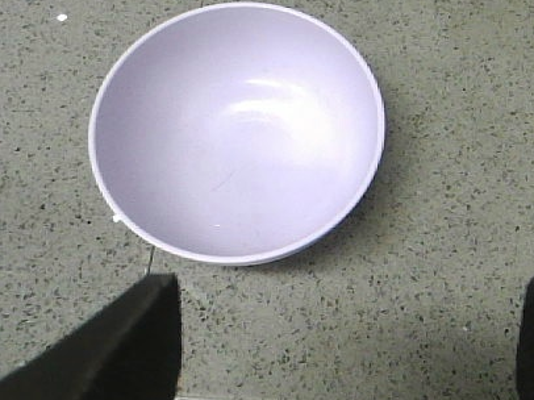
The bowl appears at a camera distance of 34.8 cm.
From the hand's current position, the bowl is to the left.
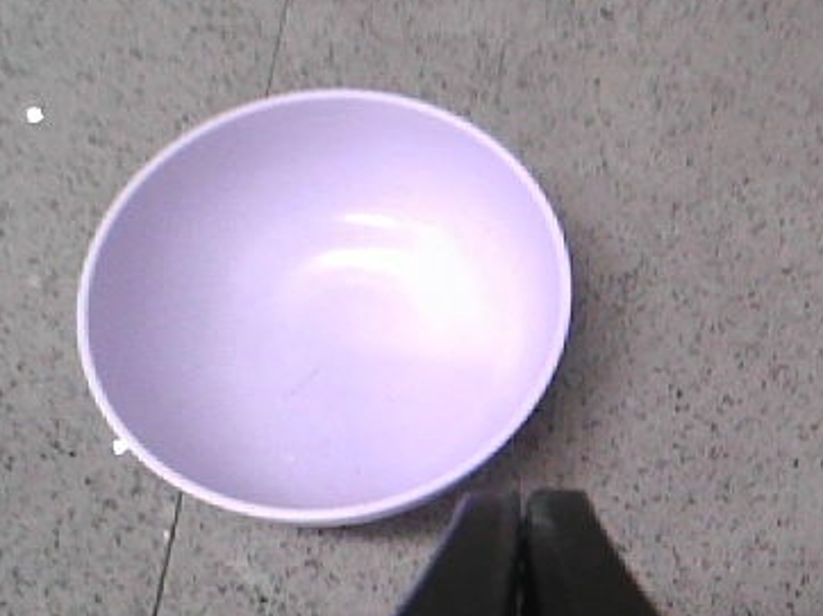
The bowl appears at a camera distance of 35.9 cm.
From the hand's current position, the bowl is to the left.
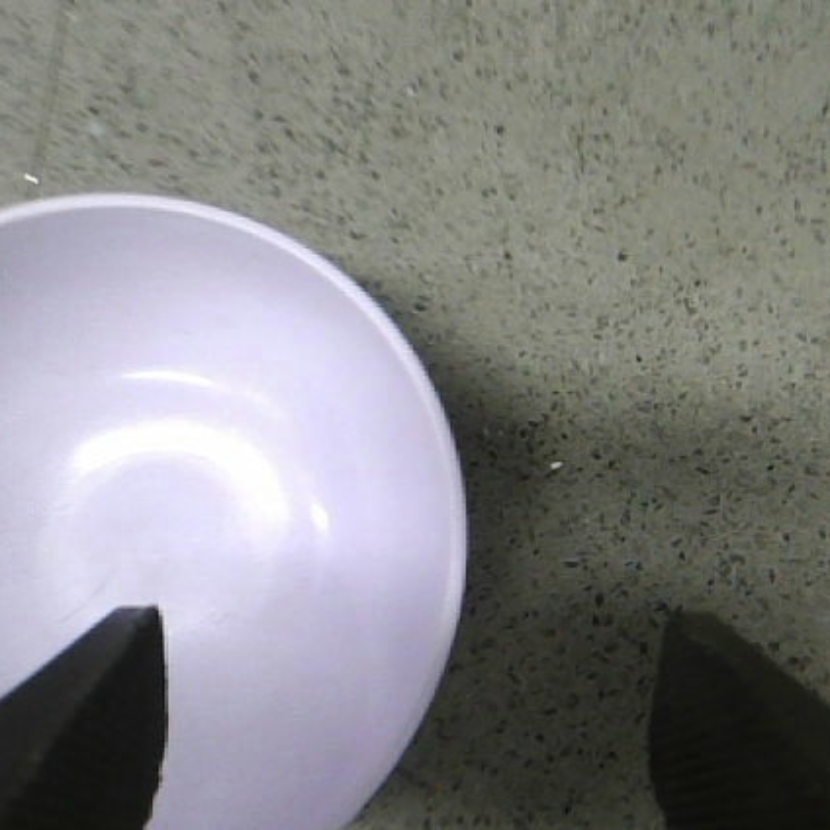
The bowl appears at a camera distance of 22.4 cm.
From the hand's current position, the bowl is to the left.
